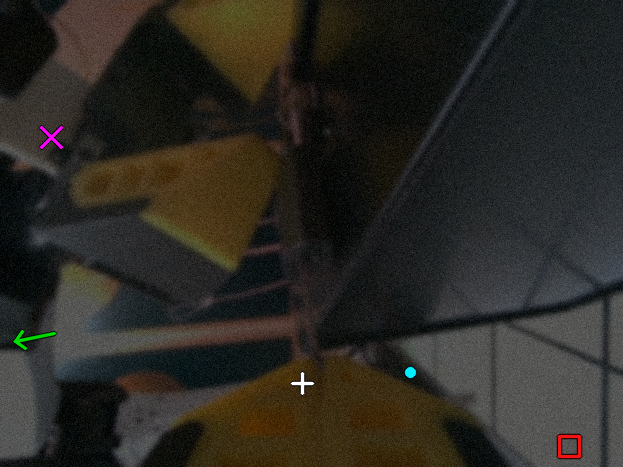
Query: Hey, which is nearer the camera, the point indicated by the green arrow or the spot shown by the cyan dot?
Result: The point indicated by the green arrow.
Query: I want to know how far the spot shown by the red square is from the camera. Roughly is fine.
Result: Roughly 25 centimeters.
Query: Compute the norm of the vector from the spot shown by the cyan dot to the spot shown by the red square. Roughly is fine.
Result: Roughly 23 centimeters.
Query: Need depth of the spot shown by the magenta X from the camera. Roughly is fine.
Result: Roughly 16 centimeters.
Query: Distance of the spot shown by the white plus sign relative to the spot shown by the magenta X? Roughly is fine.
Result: Roughly 15 centimeters.
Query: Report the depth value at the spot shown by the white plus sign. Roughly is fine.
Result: Roughly 8 centimeters.
